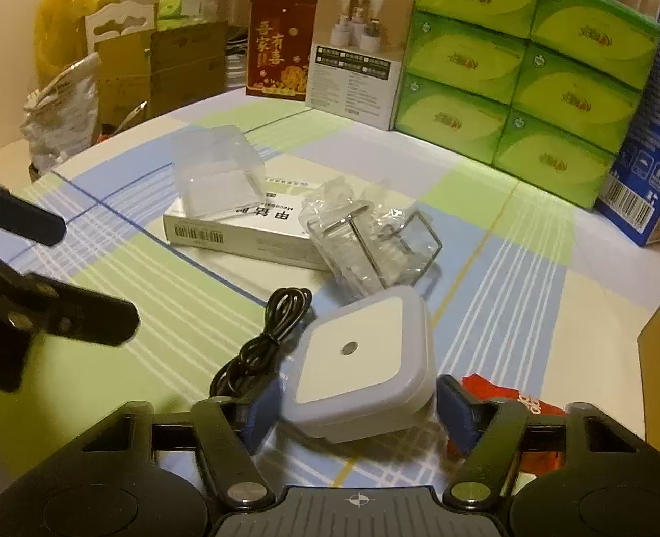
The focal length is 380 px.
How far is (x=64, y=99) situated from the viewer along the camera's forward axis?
746 millimetres

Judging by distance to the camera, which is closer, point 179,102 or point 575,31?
point 575,31

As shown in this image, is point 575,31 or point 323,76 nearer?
point 575,31

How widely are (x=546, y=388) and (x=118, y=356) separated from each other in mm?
231

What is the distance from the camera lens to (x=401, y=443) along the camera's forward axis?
154 millimetres

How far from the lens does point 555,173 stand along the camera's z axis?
351 millimetres

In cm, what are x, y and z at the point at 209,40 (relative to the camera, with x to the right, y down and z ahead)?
(-38.3, -70.5, 98.5)

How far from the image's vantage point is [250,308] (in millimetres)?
208

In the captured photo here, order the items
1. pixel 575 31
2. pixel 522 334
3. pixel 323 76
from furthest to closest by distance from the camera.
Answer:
pixel 323 76 > pixel 575 31 > pixel 522 334

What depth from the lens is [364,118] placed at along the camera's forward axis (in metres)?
0.44

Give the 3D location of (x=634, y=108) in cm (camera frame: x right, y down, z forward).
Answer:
(29.6, -16.5, 26.2)

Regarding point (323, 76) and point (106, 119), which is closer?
point (323, 76)

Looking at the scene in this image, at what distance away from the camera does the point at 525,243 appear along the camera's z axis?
0.28 metres

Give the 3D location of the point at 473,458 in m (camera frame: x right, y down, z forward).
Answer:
(0.027, 0.036, 0.063)

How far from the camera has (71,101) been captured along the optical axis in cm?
76.3

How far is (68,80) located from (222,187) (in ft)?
2.93

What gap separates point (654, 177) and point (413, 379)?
0.38m

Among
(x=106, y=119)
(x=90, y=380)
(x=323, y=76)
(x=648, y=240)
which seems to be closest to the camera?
(x=90, y=380)

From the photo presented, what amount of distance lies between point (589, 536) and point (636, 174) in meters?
0.41

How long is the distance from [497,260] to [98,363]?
0.876 ft

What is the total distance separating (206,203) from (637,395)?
30.2 cm

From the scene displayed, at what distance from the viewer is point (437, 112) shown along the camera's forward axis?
39.4cm

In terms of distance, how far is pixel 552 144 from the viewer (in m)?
0.34
